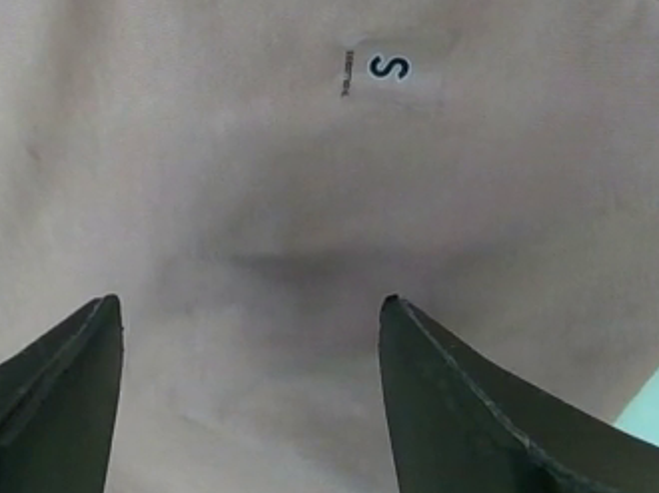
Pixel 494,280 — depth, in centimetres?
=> 16.4 centimetres
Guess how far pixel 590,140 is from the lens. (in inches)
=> 5.9 inches
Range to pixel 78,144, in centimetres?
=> 16.6 centimetres
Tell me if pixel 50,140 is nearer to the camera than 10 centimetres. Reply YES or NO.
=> NO
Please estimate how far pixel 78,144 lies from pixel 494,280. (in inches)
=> 3.6 inches
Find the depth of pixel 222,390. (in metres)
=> 0.186 metres
